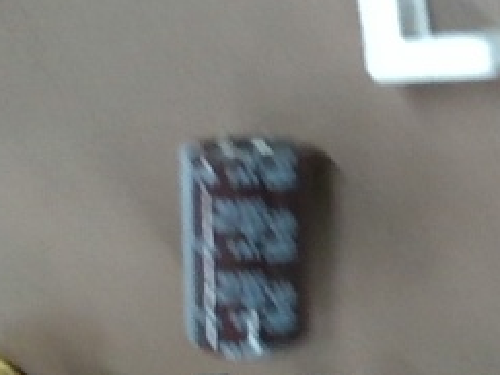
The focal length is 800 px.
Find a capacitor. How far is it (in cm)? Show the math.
Pixel: (246, 246)
Edges: (181, 247), (307, 247)
Size in the image = 307 - 181 = 126 px
Physical size ≈ 2.9 cm
Distance = focal length * physical size / size in the image = 800 * 2.9 / 126 = 18.4 cm
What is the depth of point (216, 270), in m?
0.180
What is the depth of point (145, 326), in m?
0.216
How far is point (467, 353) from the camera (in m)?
0.193
